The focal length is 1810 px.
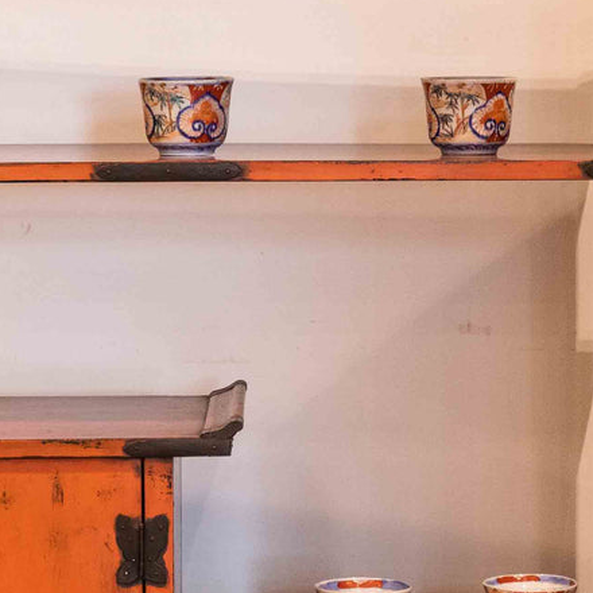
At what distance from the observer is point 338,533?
9.17 feet

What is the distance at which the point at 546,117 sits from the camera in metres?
2.77

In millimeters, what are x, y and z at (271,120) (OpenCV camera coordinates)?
(-38, -265, 2747)

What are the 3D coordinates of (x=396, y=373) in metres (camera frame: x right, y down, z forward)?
(0.15, 0.12, 2.79)

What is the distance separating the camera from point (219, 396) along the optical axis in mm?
2600

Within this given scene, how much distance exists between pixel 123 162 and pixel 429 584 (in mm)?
937

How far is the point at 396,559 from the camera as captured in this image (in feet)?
9.20

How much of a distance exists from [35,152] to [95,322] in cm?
35

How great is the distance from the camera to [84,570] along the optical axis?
2.28 metres

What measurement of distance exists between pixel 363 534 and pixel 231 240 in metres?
0.50

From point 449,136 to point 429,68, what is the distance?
43 cm

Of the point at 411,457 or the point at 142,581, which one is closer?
the point at 142,581

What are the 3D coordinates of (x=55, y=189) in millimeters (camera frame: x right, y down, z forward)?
(-367, -164, 2751)

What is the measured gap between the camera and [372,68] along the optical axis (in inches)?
108

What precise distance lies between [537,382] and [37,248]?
2.60ft

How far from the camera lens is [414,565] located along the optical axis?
9.19ft

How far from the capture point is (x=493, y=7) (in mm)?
2744

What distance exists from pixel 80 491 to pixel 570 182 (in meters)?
0.96

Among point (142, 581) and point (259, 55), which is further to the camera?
point (259, 55)

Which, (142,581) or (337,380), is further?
(337,380)

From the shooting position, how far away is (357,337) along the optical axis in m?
2.78
